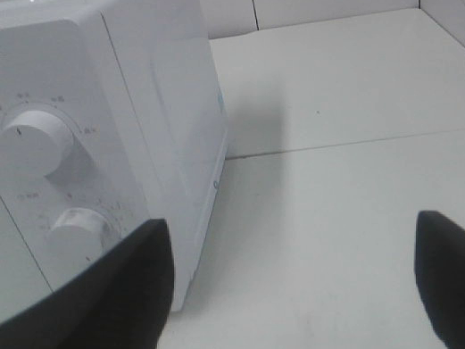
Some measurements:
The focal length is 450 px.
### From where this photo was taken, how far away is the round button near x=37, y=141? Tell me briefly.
Roughly 10.3 inches from the viewpoint.

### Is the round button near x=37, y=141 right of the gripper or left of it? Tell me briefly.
I'm going with left.

